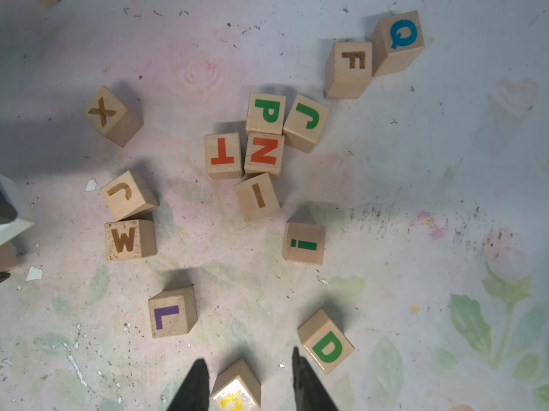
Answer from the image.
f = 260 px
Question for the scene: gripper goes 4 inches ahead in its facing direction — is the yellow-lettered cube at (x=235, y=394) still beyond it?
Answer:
Nope.
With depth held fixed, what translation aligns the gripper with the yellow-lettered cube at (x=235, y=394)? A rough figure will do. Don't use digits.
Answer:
Left by zero inches and down by five inches.
